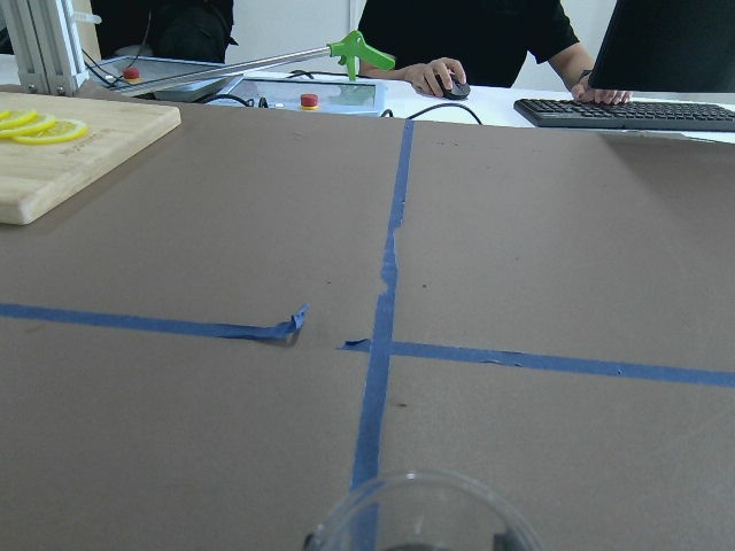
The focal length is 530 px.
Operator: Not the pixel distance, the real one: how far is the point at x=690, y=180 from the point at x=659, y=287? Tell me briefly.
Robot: The real-world distance between the point at x=690, y=180 and the point at x=659, y=287 is approximately 21.6 cm.
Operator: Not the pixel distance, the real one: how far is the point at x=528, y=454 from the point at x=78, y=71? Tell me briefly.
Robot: The real-world distance between the point at x=528, y=454 and the point at x=78, y=71 is approximately 61.3 cm.
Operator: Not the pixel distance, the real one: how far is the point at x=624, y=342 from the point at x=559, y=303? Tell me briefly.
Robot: The real-world distance between the point at x=624, y=342 and the point at x=559, y=303 is approximately 4.1 cm.
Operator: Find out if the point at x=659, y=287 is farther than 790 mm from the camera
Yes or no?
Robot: no
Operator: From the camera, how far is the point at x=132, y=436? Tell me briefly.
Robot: From the viewpoint of this photo, the point at x=132, y=436 is 20.7 cm away.
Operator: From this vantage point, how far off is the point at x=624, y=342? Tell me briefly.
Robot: The distance between the lens and the point at x=624, y=342 is 27.3 cm.
